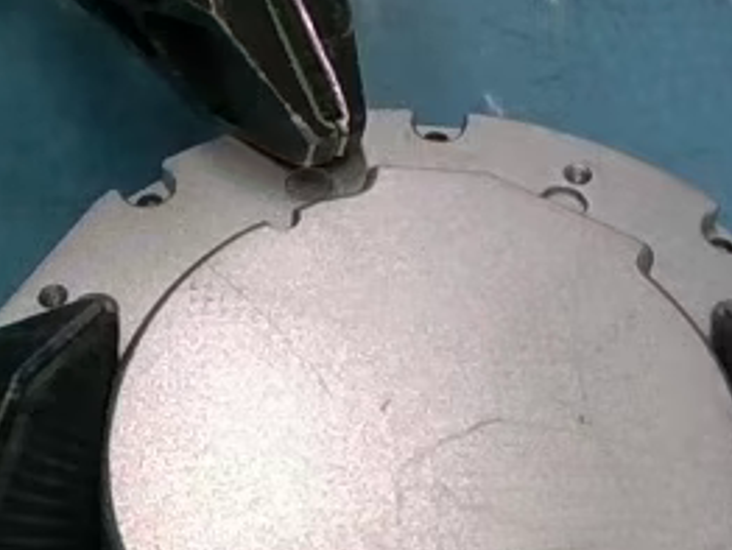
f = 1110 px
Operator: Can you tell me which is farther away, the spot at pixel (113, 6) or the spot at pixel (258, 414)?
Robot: the spot at pixel (113, 6)
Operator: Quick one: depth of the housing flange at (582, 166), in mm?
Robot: 118 mm
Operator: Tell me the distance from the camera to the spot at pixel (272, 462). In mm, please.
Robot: 87 mm
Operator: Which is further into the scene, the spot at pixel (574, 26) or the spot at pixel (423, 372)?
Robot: the spot at pixel (574, 26)
